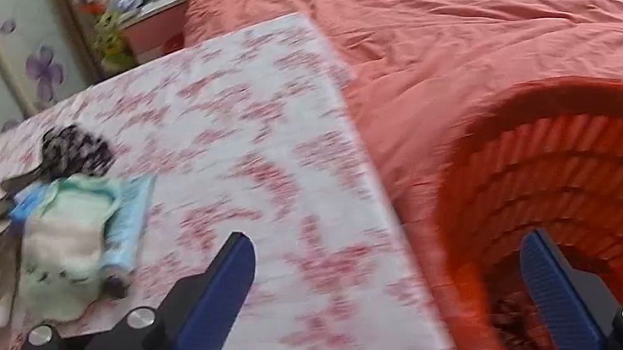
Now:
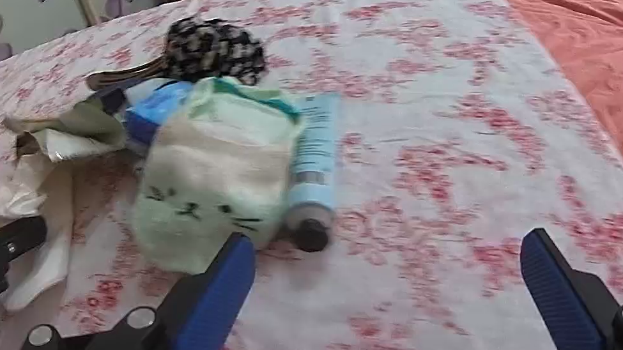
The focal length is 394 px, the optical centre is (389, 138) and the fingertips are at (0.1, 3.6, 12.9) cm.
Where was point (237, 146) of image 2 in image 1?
[66, 231]
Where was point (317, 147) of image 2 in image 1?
[124, 221]
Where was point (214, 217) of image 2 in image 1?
[57, 281]
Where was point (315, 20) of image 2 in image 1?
[155, 104]
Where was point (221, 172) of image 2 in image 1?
[57, 251]
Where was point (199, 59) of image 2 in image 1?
[57, 163]
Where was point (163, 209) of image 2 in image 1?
[32, 279]
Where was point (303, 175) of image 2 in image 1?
[110, 244]
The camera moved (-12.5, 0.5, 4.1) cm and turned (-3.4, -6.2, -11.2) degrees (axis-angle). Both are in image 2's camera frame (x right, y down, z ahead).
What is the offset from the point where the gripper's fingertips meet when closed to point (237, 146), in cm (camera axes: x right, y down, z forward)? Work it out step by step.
Match in image 1: (66, 231)
Lens distortion: too large to triangulate
Depth by eye ≈ 16.7 cm
Right of the camera ≈ -6.8 cm
Down from the camera ≈ 0.4 cm
Offset = (right, down, depth) − fingertips = (-6.8, 0.4, 16.7) − (0.1, 3.6, 12.9) = (-6.9, -3.2, 3.8) cm
Would closing now pinch that exact spot? no
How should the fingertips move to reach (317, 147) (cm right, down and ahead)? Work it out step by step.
Match in image 1: (124, 221)
Lens distortion: too large to triangulate
Depth by eye ≈ 19.6 cm
Right of the camera = (x − centre x) × depth / focal length = (317 − 389) × 19.6 / 394 = -3.6 cm
Down from the camera = (y − centre y) × depth / focal length = (147 − 138) × 19.6 / 394 = 0.4 cm
Offset = (right, down, depth) − fingertips = (-3.6, 0.4, 19.6) − (0.1, 3.6, 12.9) = (-3.7, -3.2, 6.7) cm
Would closing now pinch that exact spot? no
